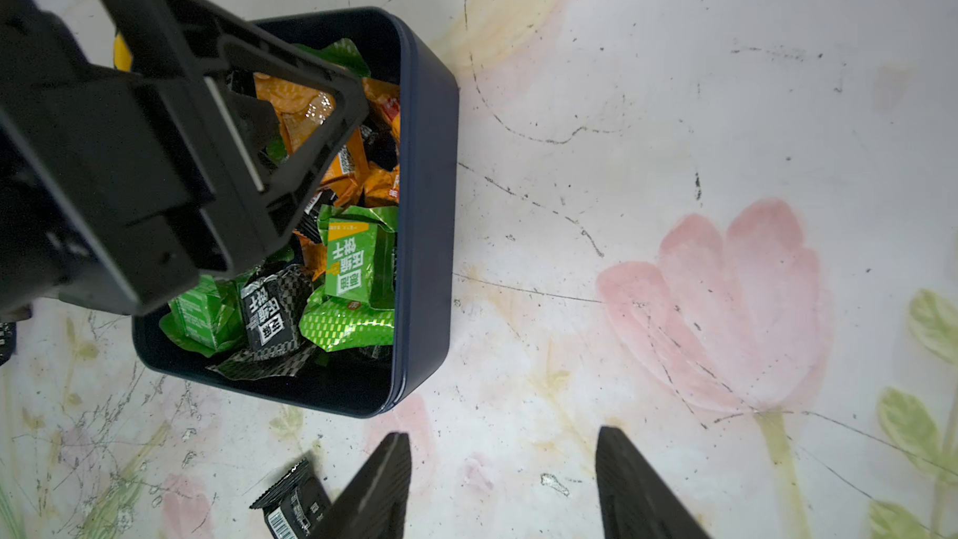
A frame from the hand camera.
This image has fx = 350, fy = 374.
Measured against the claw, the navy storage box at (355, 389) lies left.
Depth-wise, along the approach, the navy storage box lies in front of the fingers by 3.2 in.
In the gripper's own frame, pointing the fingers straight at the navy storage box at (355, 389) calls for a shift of 3.2 in to the left and 2.6 in down.
